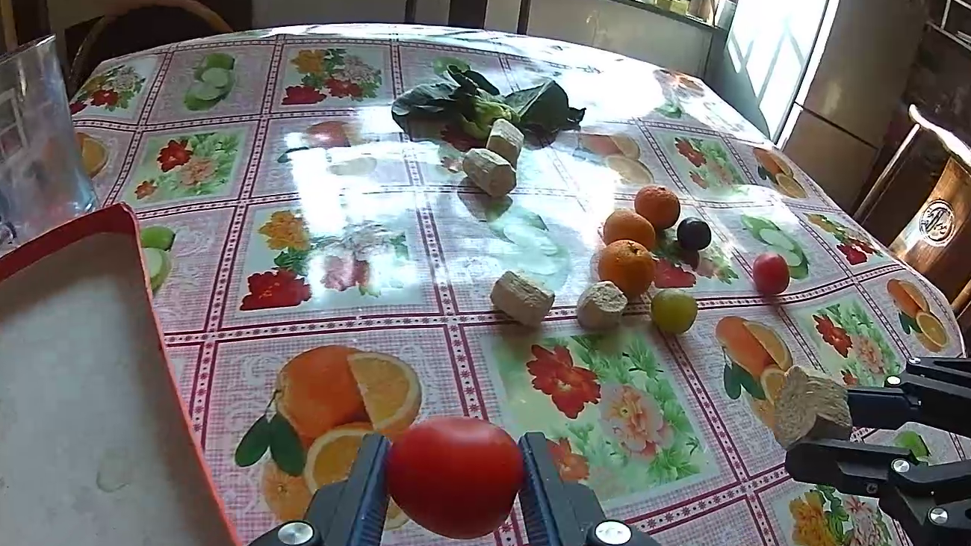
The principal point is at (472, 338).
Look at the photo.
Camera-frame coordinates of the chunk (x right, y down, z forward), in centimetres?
(13.5, 2.9, 13.1)
